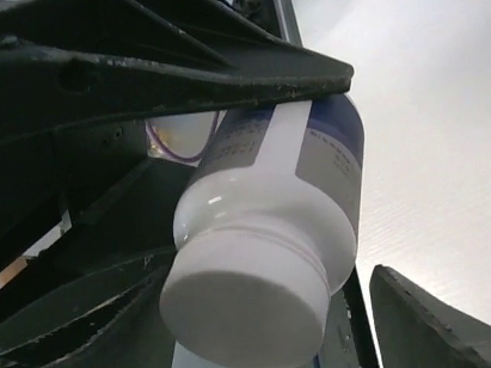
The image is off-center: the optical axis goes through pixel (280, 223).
[request] where's the round white plastic bottle relative to the fingertips? xyz in inches, axes x right, y down, z forward
[reply] (-0.1, -0.8, -1.6)
